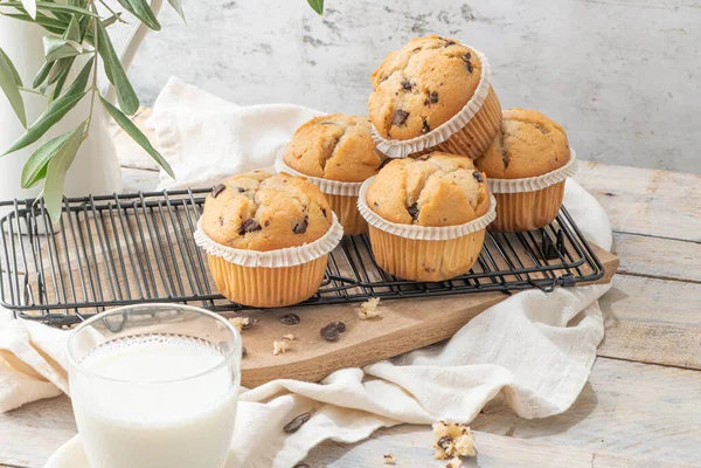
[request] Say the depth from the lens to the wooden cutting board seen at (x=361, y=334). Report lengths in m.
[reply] ~0.755 metres
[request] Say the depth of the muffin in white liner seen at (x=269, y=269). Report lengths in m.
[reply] ~0.756 metres
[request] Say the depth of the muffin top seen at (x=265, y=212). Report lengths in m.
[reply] ~0.761 metres
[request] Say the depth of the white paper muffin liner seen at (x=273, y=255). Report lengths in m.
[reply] ~0.756 metres
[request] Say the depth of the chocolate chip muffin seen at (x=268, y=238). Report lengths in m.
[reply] ~0.758 metres
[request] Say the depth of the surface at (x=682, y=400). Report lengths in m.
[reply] ~0.734 metres
